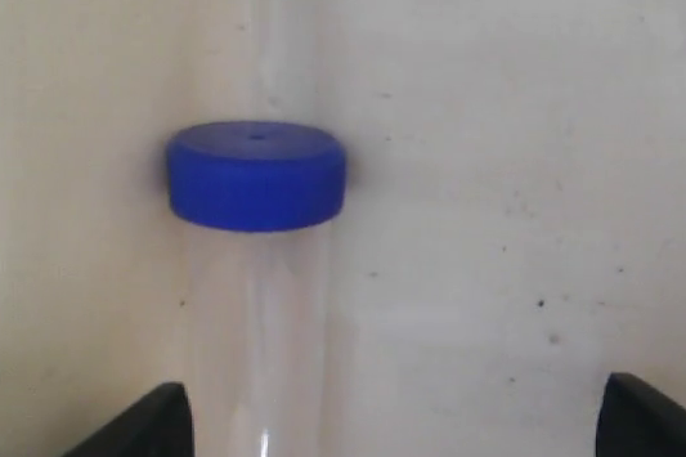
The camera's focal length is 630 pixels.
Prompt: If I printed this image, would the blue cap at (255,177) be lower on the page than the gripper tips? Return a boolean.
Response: False.

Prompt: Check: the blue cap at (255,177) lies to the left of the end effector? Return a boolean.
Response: true

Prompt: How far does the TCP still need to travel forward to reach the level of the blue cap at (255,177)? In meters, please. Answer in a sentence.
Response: The forward offset of the blue cap at (255,177) from the gripper's fingertips along the gripper's pointing direction is 0.008m.

